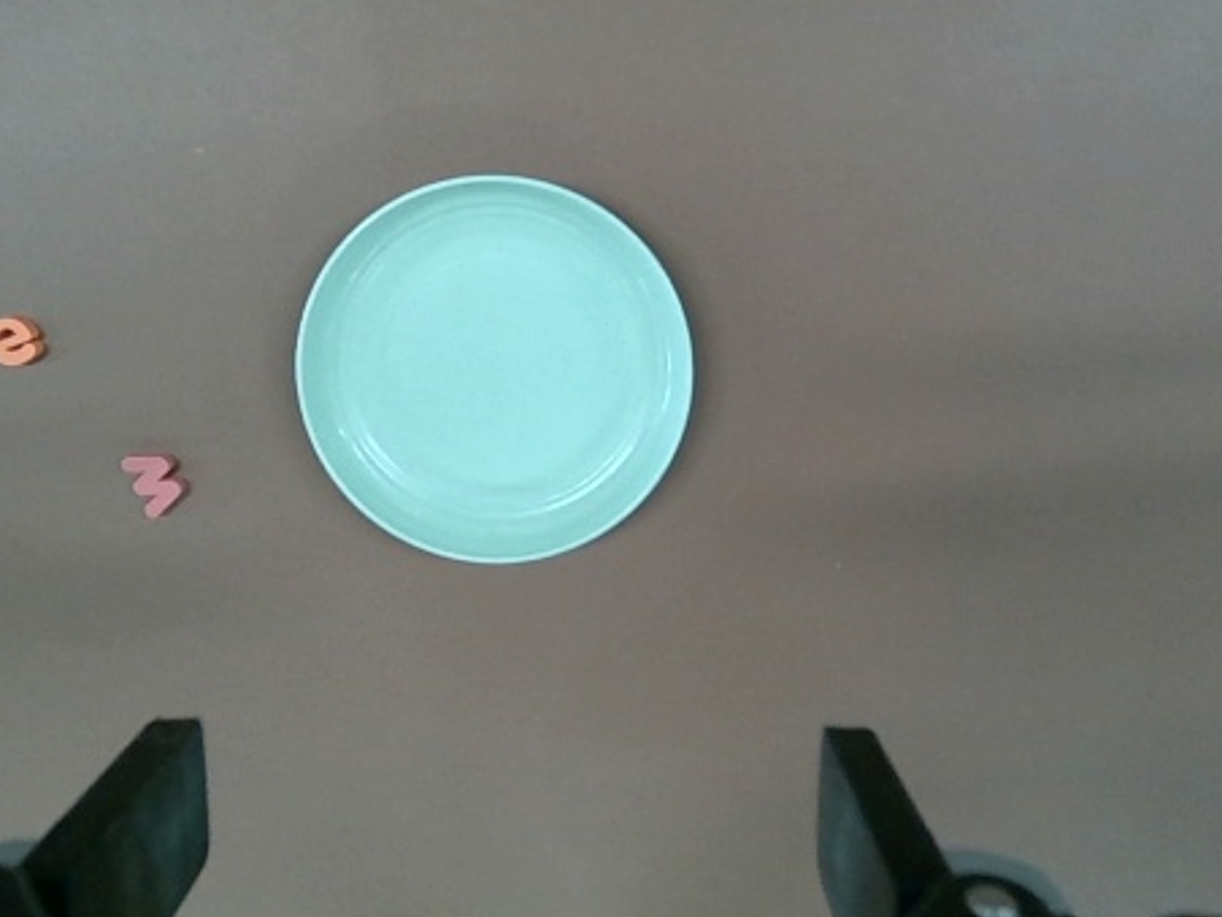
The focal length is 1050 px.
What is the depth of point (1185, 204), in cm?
52.7
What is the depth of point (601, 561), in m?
0.569
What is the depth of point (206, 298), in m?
0.544
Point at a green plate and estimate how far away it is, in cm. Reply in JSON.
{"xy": [496, 369], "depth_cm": 54.5}
